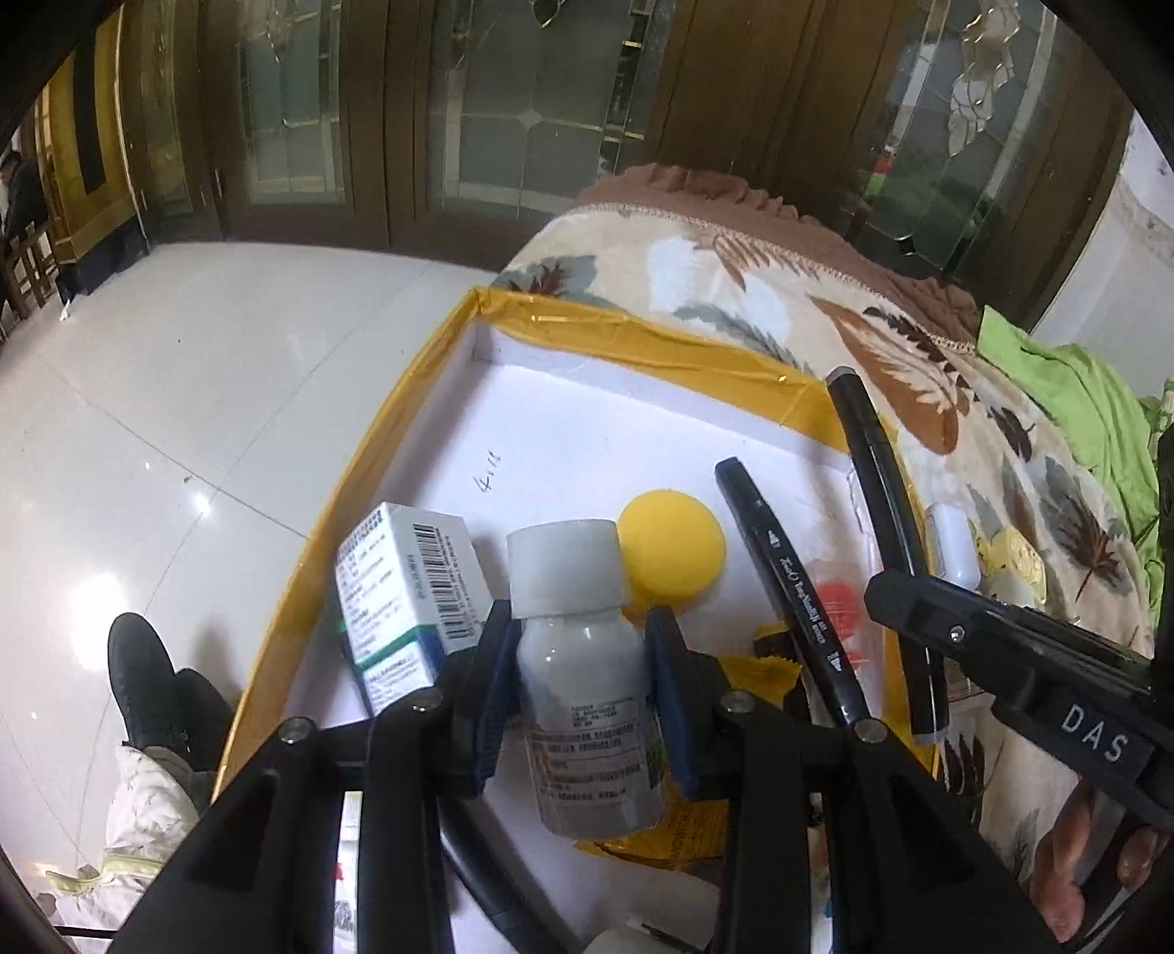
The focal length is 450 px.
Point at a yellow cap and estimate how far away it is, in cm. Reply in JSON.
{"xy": [672, 544], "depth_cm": 14.8}
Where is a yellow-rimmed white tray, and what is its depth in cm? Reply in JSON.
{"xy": [646, 346], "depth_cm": 20.1}
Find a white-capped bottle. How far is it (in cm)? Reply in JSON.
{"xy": [580, 661], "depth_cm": 9.4}
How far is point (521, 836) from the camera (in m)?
0.118
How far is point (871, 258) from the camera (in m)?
0.724
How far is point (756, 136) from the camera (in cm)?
61.0
